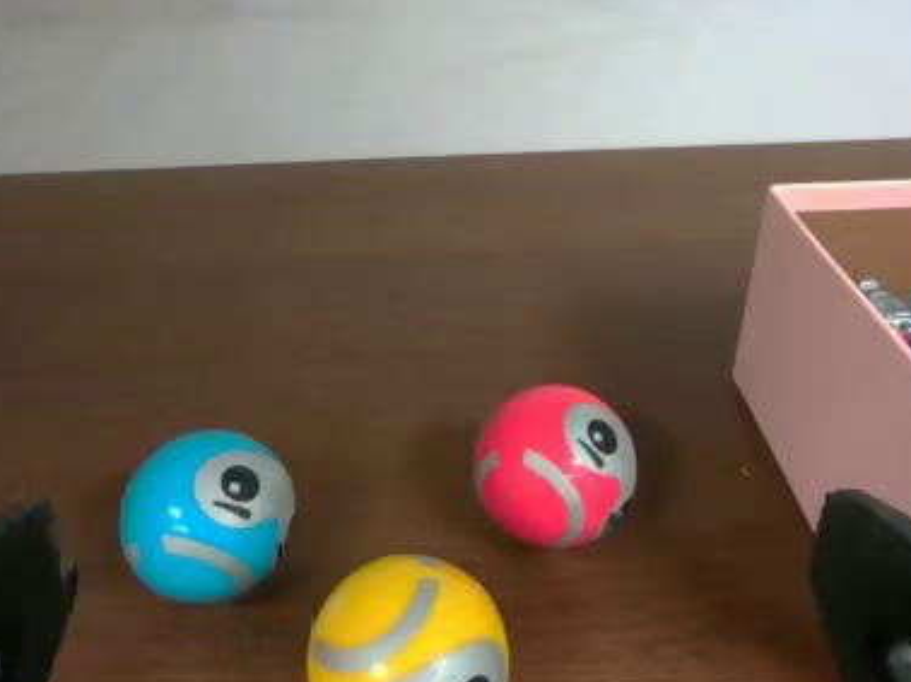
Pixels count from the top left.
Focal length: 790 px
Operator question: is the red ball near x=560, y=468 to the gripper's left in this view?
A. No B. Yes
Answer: A
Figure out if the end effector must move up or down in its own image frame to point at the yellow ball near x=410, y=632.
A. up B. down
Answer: B
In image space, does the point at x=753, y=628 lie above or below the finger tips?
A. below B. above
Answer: A
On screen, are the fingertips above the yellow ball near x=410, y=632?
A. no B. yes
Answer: B
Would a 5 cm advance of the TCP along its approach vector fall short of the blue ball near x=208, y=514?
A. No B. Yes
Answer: B
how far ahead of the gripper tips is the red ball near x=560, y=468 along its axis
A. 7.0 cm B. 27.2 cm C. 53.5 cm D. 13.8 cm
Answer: D
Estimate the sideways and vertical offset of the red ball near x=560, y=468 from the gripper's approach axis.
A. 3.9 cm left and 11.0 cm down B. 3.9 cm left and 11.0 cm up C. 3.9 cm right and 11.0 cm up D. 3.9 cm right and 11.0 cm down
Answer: D
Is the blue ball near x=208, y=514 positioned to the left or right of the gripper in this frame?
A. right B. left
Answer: B
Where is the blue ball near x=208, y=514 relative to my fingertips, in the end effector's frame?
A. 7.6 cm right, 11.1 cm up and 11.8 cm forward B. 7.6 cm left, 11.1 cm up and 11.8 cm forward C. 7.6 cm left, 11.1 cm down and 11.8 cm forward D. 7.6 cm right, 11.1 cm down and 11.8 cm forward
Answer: C
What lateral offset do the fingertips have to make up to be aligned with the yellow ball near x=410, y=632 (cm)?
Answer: 0.9 cm left
